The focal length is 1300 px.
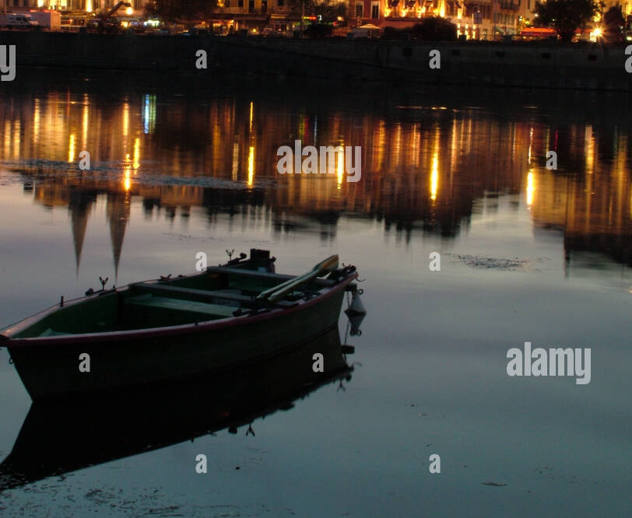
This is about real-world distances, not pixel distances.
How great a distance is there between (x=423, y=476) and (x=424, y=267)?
375 inches

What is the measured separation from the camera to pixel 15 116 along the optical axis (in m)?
49.7

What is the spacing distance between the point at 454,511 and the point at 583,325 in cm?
720

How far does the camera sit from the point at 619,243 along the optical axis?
2473 cm

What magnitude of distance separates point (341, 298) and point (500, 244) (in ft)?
25.9

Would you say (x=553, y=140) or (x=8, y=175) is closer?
(x=8, y=175)

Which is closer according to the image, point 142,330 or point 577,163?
point 142,330

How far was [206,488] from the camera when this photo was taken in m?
11.5

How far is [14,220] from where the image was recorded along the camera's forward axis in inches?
951

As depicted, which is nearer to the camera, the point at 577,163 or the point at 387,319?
the point at 387,319

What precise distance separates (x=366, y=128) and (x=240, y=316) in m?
35.5

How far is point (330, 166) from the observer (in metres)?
35.4

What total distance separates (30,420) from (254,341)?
288 centimetres

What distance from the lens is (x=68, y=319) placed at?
13.7 m

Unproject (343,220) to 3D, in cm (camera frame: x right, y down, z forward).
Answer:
(55, -76, 2560)

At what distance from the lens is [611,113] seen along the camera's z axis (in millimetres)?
64630

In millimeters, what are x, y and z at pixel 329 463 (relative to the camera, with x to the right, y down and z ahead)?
(127, 1912, 12198)

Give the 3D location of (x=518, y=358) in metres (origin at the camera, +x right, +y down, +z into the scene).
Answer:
(2.49, 1.23, 16.01)

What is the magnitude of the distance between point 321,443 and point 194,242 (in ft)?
32.9

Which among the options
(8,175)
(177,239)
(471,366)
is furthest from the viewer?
(8,175)

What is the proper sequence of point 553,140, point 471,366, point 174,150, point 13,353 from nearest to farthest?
point 13,353
point 471,366
point 174,150
point 553,140

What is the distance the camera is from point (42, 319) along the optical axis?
43.4ft

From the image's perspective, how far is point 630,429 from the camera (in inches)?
531
